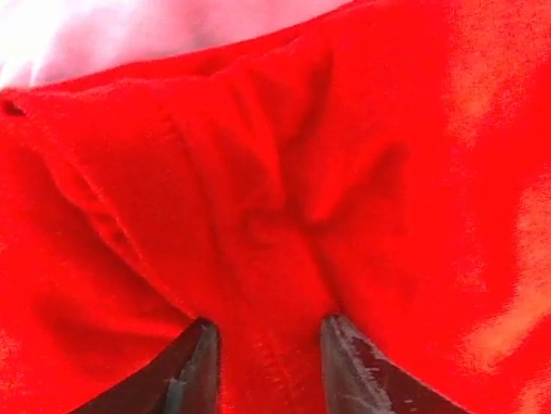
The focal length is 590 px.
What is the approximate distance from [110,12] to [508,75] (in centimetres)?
9.6

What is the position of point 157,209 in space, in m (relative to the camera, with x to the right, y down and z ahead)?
(-0.025, 0.001, 0.122)

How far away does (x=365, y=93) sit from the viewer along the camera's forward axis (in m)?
0.137

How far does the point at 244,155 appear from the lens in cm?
12.9

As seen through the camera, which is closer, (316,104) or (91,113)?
(91,113)

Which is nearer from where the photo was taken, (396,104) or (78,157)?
(78,157)

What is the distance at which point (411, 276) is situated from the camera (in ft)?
0.458

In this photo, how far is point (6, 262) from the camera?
4.94 inches

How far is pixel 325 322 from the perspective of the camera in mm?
140

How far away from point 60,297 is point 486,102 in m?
0.106

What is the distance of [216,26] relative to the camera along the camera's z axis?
149mm

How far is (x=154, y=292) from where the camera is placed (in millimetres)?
135

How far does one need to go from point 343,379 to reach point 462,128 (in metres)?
0.065

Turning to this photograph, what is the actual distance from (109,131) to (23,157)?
2.2 cm

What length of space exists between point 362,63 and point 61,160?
70mm

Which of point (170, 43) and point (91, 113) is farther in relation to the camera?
point (170, 43)

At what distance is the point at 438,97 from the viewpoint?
0.136m

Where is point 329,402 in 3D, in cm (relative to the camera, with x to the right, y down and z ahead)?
(1.3, 4.6, 13.5)

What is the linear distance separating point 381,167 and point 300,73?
2.9 cm

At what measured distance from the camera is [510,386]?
13.8 cm

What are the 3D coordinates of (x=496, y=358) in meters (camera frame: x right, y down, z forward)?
(0.053, 0.036, 0.138)
